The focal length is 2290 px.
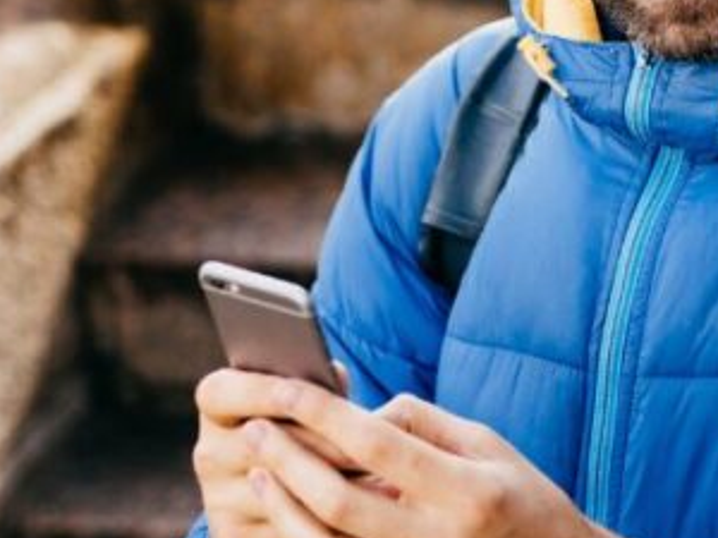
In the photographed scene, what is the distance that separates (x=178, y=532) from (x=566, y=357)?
6.73 feet

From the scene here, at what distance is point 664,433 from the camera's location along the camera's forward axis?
1.79 m

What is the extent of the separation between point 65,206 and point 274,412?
8.21ft

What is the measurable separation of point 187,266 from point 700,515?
2.32 meters

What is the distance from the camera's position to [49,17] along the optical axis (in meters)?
4.09

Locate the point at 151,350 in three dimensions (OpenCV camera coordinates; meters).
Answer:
(-0.37, 0.14, 4.12)

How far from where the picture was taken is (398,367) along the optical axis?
2.06 metres

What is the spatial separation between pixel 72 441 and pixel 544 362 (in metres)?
2.34

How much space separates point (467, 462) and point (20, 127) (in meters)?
2.47

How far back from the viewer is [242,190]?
4.26 metres

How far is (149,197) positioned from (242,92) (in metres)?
0.31

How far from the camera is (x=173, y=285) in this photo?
405 centimetres

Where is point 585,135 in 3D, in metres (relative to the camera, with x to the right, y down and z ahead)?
(0.19, -0.11, 1.91)

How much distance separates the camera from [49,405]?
13.3ft

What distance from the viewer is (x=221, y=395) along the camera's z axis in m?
1.61

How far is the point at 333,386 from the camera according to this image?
161 centimetres

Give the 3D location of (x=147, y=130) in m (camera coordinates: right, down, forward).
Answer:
(-0.39, -0.26, 4.32)

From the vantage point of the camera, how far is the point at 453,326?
1959 millimetres
